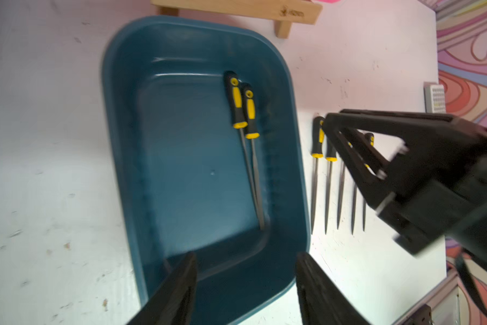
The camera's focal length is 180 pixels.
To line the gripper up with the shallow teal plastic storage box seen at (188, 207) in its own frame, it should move 6.4 centimetres left and 4.7 centimetres down.
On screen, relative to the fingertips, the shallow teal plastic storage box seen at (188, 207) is higher.
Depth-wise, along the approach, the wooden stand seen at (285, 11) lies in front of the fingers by 18.8 centimetres.
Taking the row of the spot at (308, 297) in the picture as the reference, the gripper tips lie above it.
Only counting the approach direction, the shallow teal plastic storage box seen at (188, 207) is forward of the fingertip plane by 9.6 centimetres.
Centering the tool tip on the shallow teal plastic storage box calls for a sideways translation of 6.4 centimetres left.
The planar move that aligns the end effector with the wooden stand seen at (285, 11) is 4.5 centimetres right and 13.5 centimetres up.
